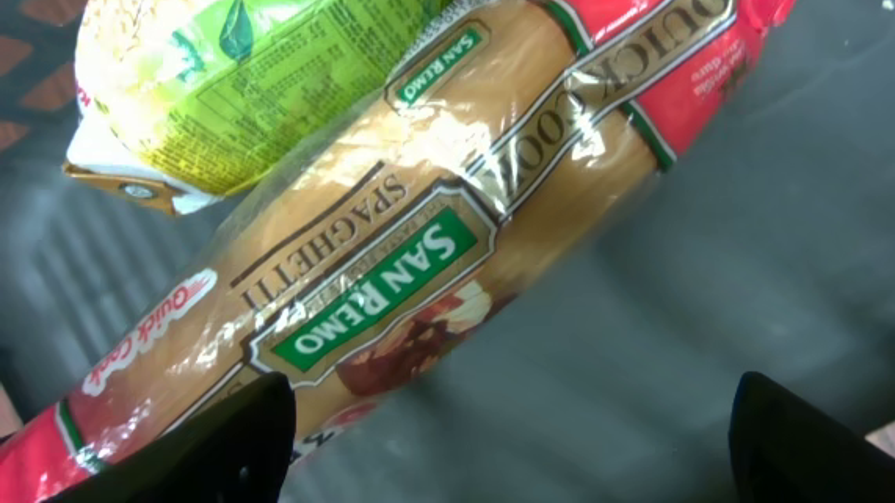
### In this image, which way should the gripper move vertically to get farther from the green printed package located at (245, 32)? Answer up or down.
down

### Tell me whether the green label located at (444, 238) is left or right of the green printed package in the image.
right

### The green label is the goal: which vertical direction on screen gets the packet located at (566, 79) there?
down

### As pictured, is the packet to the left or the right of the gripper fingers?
right

